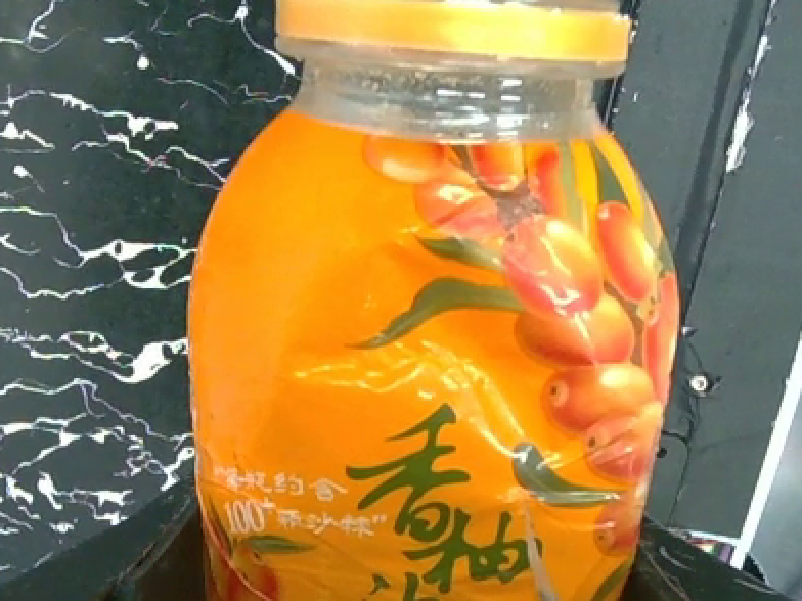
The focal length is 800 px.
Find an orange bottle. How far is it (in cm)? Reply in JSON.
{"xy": [436, 311], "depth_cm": 7.8}
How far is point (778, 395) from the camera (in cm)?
41.6
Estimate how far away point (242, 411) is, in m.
0.088
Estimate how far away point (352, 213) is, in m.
0.079
